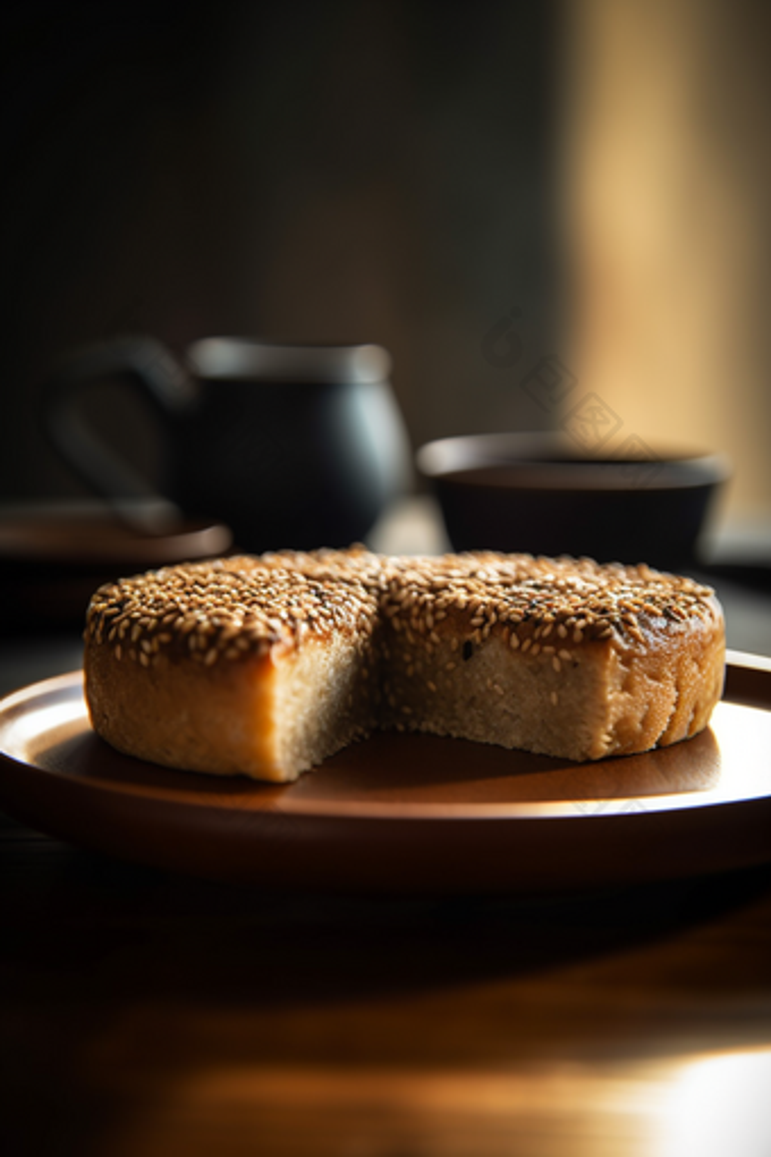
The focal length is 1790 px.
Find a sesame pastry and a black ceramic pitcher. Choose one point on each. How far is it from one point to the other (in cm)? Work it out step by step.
Sesame pastry: pixel (395, 656), depth ≈ 47.9 cm
Black ceramic pitcher: pixel (248, 434), depth ≈ 61.6 cm
Offset across the image ≈ 8.7 cm
Depth offset = 61.6 - 47.9 = 13.7 cm
Distance = √(offset across the image² + depth offset²) = √(8.7² + 13.7²) = 16.2 cm
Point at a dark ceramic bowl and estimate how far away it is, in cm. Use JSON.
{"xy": [572, 497], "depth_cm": 56.1}
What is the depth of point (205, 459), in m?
0.62
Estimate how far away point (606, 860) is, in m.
0.39
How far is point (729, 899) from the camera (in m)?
0.40
